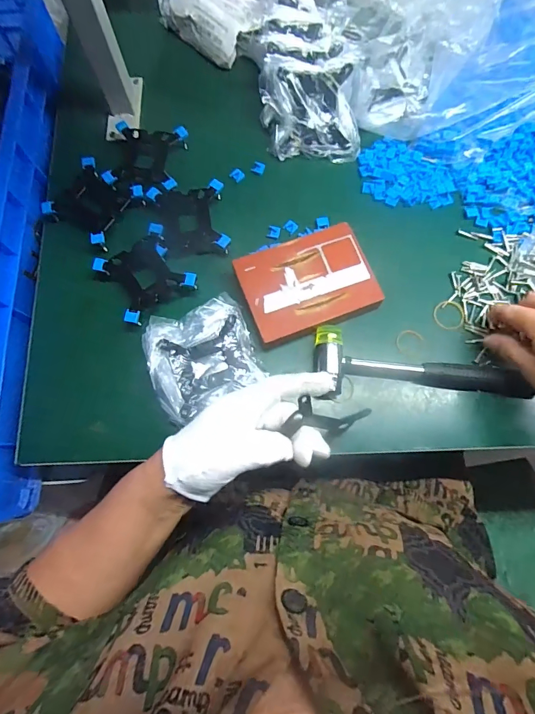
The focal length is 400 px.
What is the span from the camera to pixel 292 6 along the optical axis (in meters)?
0.492

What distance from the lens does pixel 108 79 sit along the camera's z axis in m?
0.455

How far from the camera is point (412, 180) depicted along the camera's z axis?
481mm

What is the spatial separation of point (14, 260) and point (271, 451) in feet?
1.165

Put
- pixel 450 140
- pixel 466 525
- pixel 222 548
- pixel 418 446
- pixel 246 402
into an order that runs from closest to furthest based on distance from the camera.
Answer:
pixel 222 548 < pixel 246 402 < pixel 418 446 < pixel 450 140 < pixel 466 525

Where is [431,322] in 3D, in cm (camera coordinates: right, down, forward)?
(18.4, -3.9, 44.3)

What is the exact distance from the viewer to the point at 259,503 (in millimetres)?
386

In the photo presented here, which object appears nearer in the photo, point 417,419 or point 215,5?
point 417,419

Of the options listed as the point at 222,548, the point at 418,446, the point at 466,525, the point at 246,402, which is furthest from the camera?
the point at 466,525

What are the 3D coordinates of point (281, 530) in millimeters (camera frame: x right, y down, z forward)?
(12, 145, 330)

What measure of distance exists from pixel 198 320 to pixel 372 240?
22.4 centimetres

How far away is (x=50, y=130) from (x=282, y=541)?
0.553 m

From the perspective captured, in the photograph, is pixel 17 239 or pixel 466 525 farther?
pixel 466 525

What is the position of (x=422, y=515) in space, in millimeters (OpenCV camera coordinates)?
(192, 197, 492)

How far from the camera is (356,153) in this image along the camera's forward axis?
1.603ft

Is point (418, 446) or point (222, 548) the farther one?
point (418, 446)

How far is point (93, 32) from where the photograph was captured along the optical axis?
408 millimetres

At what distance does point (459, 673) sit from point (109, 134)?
607 mm

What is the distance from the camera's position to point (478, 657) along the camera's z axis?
219mm

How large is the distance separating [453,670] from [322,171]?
48.4 cm

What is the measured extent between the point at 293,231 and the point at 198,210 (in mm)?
112

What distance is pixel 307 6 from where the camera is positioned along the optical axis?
48.7 centimetres

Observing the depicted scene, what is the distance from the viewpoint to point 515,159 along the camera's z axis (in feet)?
1.592
